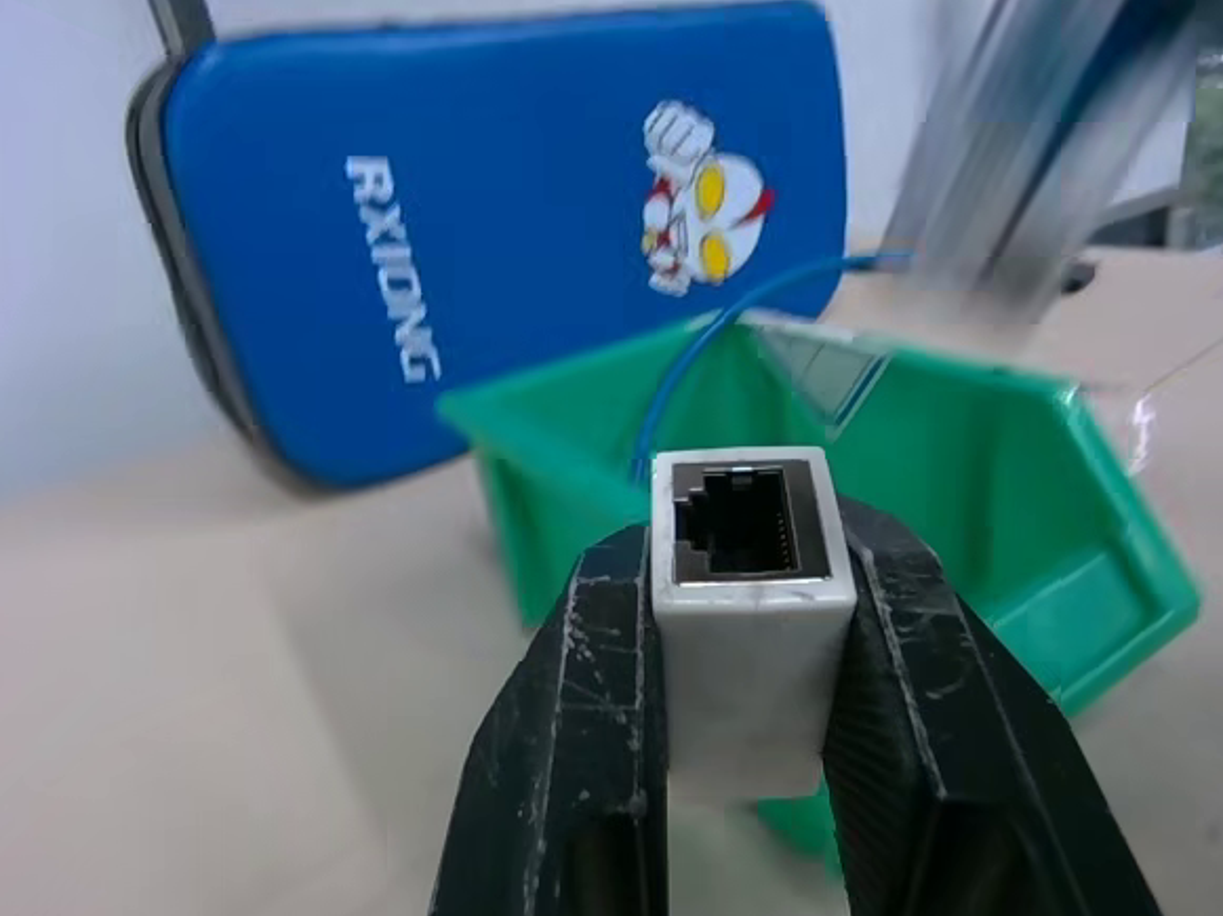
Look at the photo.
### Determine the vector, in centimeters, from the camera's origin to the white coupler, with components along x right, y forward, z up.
[0.8, 7.3, -0.8]

